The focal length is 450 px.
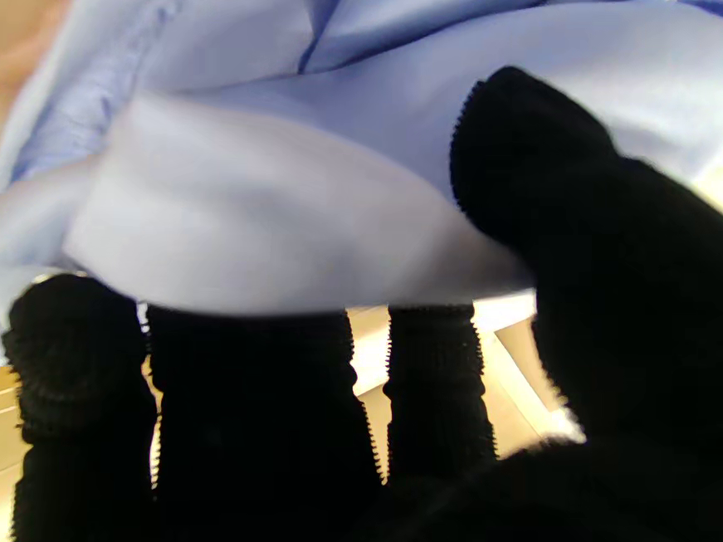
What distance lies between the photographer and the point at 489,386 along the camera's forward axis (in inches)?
22.38

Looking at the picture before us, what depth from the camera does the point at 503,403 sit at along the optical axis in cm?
56.4

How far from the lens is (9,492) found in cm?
33.2

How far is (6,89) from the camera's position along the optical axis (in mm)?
104
